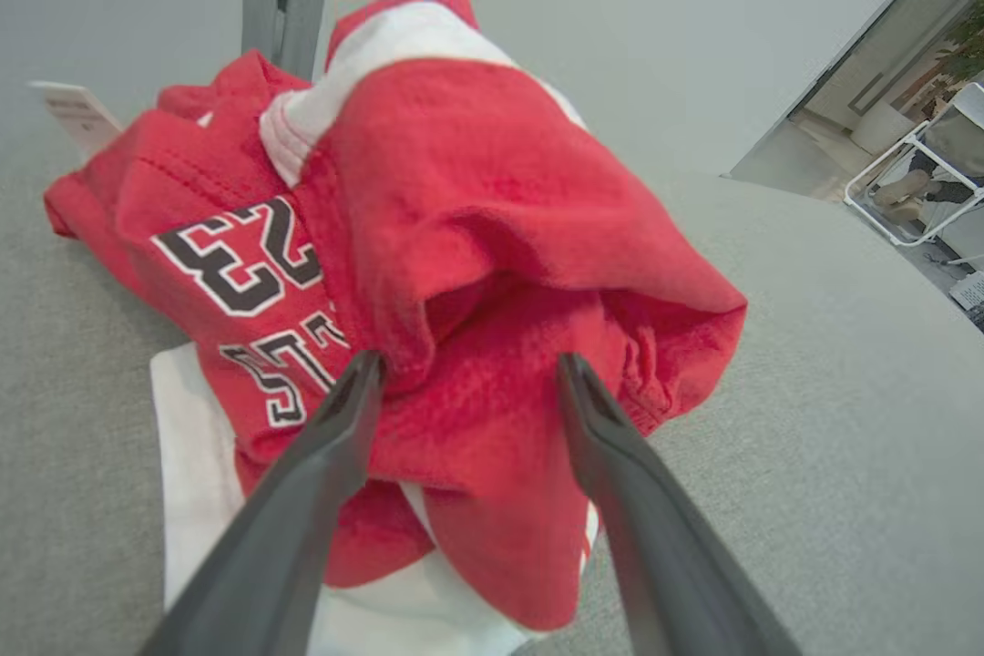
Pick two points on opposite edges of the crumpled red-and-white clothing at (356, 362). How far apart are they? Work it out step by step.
Physical span ≈ 15.7 cm
Opposite edges: (164, 532), (602, 145)
Span in the image = √((602 - 164)² + (532 - 145)²) = 584 px
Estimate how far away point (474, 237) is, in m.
0.09
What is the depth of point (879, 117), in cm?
357.7
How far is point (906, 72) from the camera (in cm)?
346.2
